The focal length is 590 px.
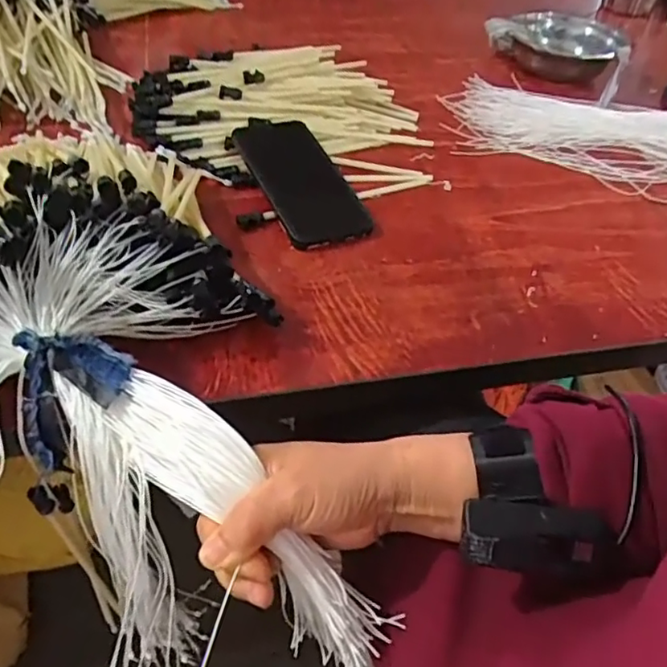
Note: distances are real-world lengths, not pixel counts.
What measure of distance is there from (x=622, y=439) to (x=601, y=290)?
0.205m

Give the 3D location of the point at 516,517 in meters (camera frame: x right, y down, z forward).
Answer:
(0.093, 0.094, 0.299)

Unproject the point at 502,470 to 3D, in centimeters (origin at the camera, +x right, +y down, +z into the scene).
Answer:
(9.5, 7.7, 32.8)

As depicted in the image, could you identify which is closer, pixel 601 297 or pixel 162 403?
pixel 162 403

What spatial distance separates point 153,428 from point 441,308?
241 mm

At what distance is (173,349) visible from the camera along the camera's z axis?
0.406m

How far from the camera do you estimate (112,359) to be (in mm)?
335

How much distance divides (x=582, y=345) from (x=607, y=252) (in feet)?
0.418

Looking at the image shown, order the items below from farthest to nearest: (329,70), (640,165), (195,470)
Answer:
(329,70) → (640,165) → (195,470)

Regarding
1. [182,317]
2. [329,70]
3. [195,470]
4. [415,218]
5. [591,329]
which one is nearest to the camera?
[195,470]

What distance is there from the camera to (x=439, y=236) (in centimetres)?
52.4

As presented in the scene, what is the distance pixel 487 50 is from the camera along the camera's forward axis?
83.4 cm

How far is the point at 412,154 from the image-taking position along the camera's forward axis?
0.631 meters

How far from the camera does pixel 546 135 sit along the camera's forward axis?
65.0 cm

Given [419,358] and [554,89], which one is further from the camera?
[554,89]

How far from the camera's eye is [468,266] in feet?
1.648

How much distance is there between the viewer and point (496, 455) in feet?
1.083

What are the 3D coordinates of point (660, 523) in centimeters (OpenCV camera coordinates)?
(17.8, 10.3, 31.9)

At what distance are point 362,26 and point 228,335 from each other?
654 millimetres

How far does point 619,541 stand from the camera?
30.0cm

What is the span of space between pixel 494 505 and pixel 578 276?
0.266 m

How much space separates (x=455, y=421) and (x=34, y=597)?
74.1cm
